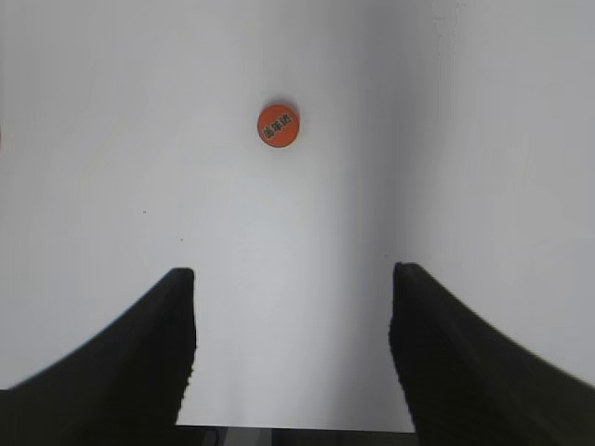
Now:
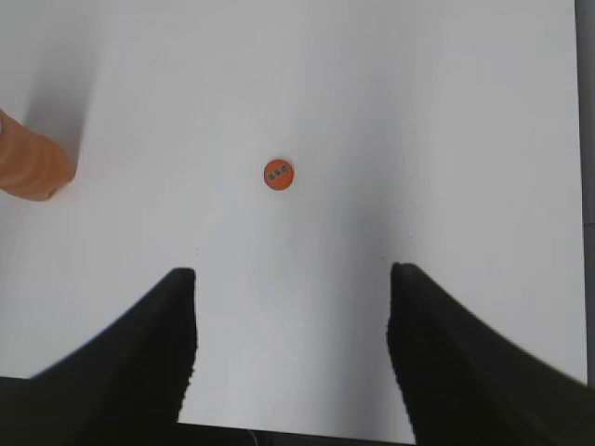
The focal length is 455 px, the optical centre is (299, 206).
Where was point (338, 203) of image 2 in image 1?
[364, 161]
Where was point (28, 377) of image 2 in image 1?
[8, 388]
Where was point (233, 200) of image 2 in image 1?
[220, 165]
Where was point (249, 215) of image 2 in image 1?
[243, 184]
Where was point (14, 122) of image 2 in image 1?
out of view
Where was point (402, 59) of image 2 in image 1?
out of view
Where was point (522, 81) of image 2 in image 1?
out of view
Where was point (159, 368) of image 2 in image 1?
on the gripper
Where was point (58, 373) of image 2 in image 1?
on the gripper
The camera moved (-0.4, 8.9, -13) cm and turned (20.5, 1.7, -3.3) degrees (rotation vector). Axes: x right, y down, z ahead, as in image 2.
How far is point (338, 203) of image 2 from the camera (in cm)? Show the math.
Same point in image 1: (364, 161)
Lens distortion: small
Corrected for the turn = (364, 161) rotated by (-20.5, -1.7, 3.3) degrees = (350, 330)
Parallax in y = 330 - 203 = 127 px
Pixels from centre = 330 - 206 = 124 px
Depth = (focal length × move down - pixels from centre × move ahead) / parallax = (455 × 8.9 - 124 × (-13)) / 127 = (4049.5 - (-1612)) / 127 = 5661.5 / 127 = 44.6 cm
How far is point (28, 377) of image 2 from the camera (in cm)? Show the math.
Same point in image 1: (8, 388)
Lens distortion: small
Corrected for the turn = (8, 388) rotated by (-20.5, -1.7, 3.3) degrees = (-106, 603)
Parallax in y = 603 - 377 = 226 px
Pixels from centre = 603 - 206 = 397 px
Depth = (focal length × move down - pixels from centre × move ahead) / parallax = (455 × 8.9 - 397 × (-13)) / 226 = (4049.5 - (-5161)) / 226 = 9210.5 / 226 = 40.8 cm
